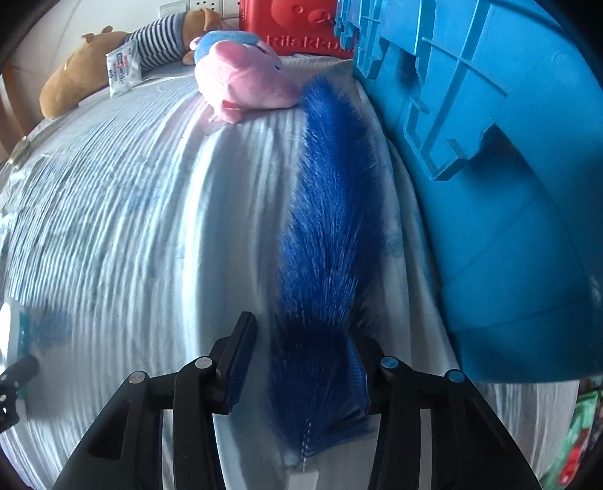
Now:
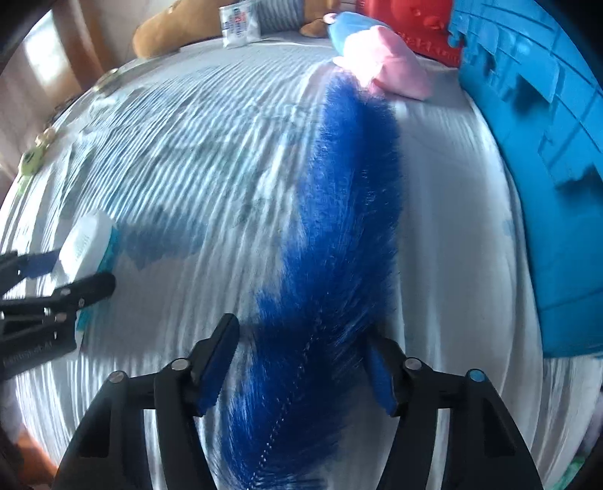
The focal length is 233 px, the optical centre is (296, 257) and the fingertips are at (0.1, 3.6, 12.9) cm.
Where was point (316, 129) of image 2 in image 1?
[155, 186]
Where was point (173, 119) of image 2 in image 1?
[55, 199]
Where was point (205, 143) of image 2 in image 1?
[71, 226]
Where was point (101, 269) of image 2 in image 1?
[20, 357]
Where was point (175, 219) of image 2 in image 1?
[55, 310]
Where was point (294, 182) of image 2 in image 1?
[127, 260]
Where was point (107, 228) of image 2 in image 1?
[17, 319]
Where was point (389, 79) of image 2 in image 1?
[240, 97]
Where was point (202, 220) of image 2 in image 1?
[70, 310]
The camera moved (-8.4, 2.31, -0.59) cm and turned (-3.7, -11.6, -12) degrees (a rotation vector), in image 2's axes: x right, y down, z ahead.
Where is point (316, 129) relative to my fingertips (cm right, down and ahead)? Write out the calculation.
In image 1: (155, 186)
Lens distortion: too large to triangulate
Depth ≈ 17.8 cm
Right of the camera ≈ 1.7 cm
Down from the camera ≈ -11.1 cm
From the fingertips = (right, down, depth) - fingertips = (1.7, -11.1, 17.8) - (0.1, 3.6, 12.9) = (1.6, -14.7, 4.9) cm
Would the fingertips close on that exact spot? no
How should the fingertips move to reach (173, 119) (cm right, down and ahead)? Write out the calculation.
In image 1: (55, 199)
Lens distortion: too large to triangulate
Depth ≈ 19.7 cm
Right of the camera ≈ -13.7 cm
Down from the camera ≈ -15.3 cm
From the fingertips = (right, down, depth) - fingertips = (-13.7, -15.3, 19.7) - (0.1, 3.6, 12.9) = (-13.8, -18.9, 6.8) cm
Would the fingertips close on that exact spot? no
